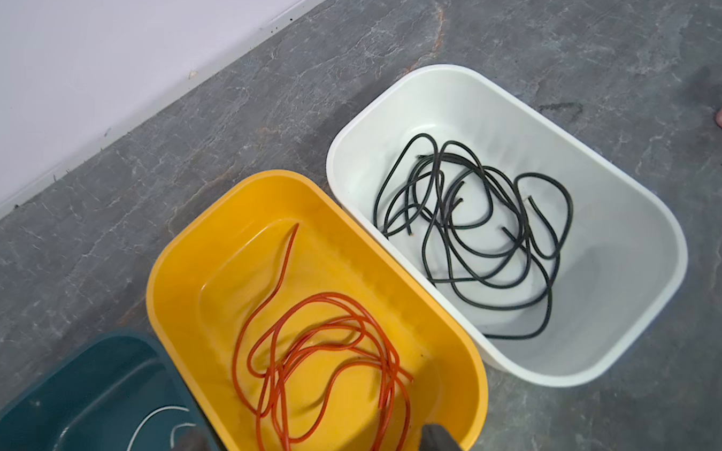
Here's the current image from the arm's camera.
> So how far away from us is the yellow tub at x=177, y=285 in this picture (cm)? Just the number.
28.9
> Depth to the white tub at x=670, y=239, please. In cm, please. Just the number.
28.2
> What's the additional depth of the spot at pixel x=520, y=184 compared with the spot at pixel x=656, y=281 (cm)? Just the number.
8.8
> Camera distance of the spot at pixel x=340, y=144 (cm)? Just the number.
31.4
